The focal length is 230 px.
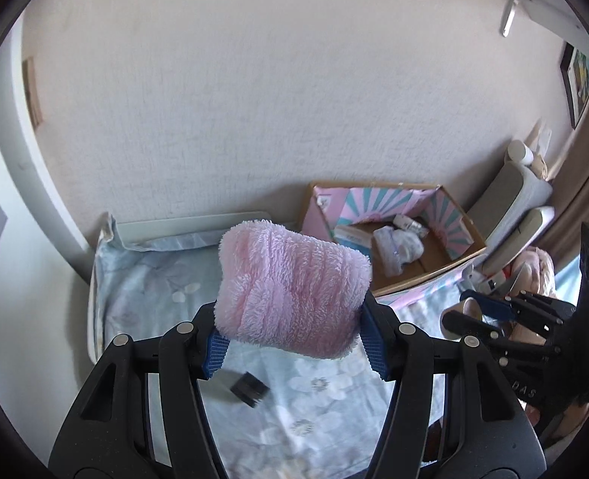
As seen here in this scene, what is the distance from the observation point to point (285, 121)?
244 mm

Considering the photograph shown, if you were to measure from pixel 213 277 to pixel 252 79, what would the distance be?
10.11 inches

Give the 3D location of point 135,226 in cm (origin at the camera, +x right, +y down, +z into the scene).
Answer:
(-22.7, -1.8, 27.4)

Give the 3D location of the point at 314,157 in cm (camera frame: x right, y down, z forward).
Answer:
(2.6, -11.0, 29.8)

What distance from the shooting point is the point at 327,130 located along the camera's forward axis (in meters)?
0.27

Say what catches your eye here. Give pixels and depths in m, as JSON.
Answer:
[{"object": "fluffy pink folded cloth", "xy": [292, 280], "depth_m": 0.089}]

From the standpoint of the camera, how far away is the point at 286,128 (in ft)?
0.83

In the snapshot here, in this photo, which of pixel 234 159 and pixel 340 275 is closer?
pixel 340 275

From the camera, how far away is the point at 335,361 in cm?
27.4

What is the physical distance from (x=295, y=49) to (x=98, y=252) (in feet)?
1.20

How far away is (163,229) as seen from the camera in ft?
0.98

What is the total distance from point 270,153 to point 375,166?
6.85 inches

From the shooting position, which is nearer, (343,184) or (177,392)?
(177,392)

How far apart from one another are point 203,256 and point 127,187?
152mm

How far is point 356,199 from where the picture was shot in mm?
351

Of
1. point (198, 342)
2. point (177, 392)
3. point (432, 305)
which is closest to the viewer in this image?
point (177, 392)

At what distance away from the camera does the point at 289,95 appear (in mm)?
219

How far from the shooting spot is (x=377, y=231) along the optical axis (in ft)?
1.15
